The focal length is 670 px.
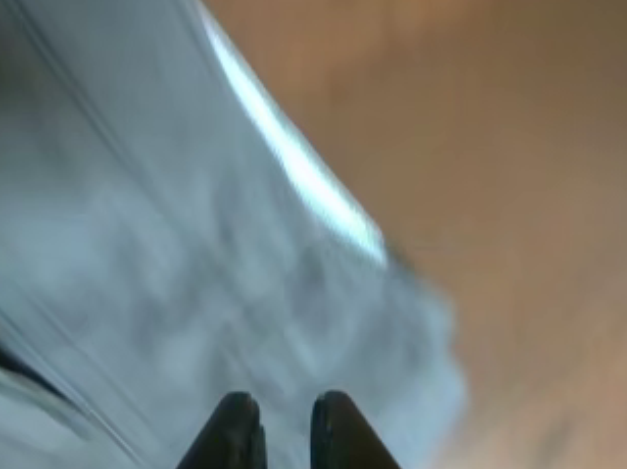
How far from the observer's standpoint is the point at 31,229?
0.211 m

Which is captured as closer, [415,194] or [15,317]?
[15,317]

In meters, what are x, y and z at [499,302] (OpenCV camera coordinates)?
(0.079, 0.029, 0.288)

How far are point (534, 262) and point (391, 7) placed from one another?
0.126 meters

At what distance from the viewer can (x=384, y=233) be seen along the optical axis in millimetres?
264

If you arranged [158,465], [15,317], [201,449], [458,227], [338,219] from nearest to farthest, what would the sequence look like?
[201,449]
[15,317]
[158,465]
[338,219]
[458,227]

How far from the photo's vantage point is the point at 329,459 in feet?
0.246

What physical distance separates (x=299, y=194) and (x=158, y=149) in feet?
0.180

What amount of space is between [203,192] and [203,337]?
0.051 m

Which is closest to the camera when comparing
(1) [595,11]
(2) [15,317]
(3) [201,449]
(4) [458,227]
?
(3) [201,449]

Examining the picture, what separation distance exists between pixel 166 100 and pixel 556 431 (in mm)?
222

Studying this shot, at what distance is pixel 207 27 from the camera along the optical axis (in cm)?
23.0

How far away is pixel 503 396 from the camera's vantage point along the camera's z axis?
0.292m

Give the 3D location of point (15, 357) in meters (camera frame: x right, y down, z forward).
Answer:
(-0.096, 0.040, 0.212)

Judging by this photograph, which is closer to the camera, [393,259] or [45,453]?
[45,453]

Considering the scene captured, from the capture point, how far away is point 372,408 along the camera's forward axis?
266 mm

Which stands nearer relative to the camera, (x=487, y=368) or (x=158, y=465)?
(x=158, y=465)

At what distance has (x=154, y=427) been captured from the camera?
231 millimetres

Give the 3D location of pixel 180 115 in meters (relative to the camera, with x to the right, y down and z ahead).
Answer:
(-0.046, -0.042, 0.228)

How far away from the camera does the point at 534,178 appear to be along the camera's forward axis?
0.292 meters

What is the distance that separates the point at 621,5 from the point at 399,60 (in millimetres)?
124

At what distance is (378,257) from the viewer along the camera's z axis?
263 millimetres

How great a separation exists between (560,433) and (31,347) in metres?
0.227
